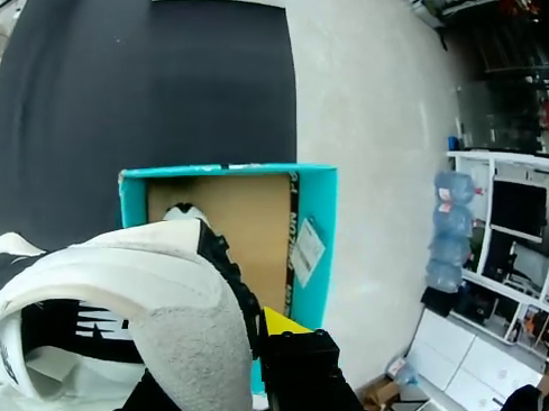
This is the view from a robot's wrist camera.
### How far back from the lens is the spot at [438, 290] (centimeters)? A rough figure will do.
Roughly 197 cm

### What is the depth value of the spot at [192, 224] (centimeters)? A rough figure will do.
Roughly 12 cm

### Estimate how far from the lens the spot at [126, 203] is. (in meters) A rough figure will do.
Roughly 0.24 m

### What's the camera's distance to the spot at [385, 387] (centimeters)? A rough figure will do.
Roughly 189 cm

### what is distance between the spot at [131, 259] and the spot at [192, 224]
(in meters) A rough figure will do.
Roughly 0.05 m

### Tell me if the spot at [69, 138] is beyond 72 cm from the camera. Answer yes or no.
No

